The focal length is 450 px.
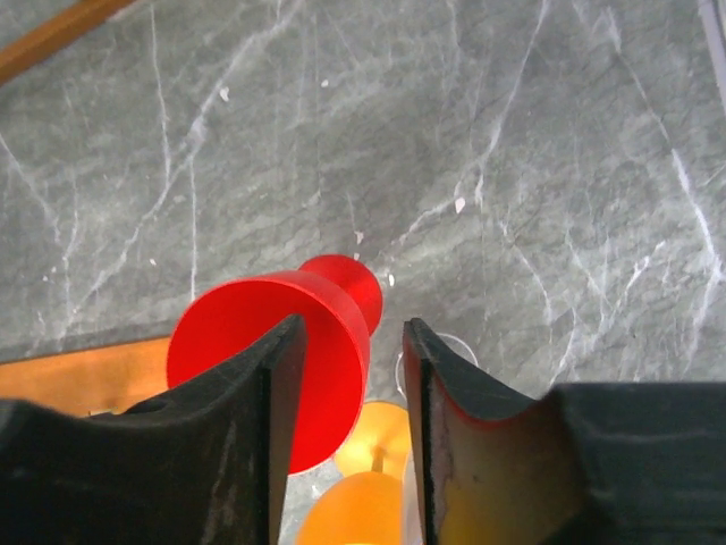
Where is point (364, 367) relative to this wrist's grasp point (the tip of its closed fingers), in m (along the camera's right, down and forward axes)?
(0.000, 0.022, 0.028)

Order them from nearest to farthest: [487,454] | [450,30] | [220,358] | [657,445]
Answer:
[657,445]
[487,454]
[220,358]
[450,30]

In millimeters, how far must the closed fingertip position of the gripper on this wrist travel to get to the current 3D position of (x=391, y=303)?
190

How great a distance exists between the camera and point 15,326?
362 mm

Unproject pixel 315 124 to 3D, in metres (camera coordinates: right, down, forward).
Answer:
(-0.041, -0.107, 0.330)

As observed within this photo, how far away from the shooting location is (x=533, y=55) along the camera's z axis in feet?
1.033

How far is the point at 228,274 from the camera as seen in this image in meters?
0.345

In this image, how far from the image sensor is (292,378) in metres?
0.128

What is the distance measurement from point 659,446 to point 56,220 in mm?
422

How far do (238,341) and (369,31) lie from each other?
0.249 meters

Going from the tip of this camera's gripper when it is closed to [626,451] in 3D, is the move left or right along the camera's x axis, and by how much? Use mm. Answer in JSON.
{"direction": "right", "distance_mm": 22}

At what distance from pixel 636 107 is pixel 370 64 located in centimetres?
19.3

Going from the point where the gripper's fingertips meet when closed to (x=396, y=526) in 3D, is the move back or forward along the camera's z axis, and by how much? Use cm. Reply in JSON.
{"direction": "forward", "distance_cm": 4.8}

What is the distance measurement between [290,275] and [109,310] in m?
0.240

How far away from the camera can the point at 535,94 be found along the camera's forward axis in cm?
31.7

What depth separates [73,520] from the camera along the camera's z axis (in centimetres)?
3.9

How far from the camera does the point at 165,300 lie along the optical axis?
0.351 metres

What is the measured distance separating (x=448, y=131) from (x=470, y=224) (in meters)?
0.069

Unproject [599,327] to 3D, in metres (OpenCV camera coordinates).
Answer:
(0.169, 0.043, 0.329)

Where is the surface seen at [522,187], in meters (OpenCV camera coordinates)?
(0.110, -0.059, 0.324)

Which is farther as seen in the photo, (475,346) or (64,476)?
(475,346)

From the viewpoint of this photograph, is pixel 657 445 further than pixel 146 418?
No

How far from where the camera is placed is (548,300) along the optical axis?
1.082ft

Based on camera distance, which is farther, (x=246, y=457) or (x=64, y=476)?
(x=246, y=457)

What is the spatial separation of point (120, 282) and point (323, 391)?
9.91 inches

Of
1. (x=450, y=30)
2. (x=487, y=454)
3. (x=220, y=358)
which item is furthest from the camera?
(x=450, y=30)

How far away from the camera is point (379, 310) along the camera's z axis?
0.334m
